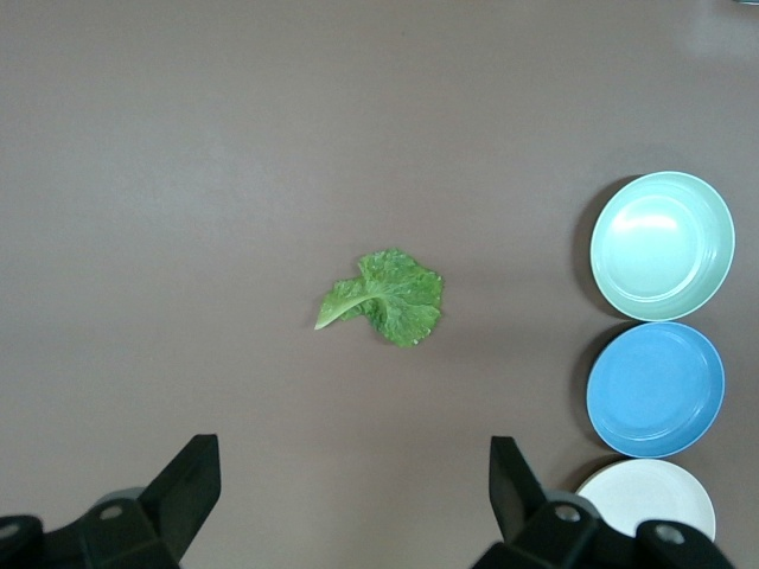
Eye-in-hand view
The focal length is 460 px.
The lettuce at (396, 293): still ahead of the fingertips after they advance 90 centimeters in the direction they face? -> No.
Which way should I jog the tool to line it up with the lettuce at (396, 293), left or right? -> Right.
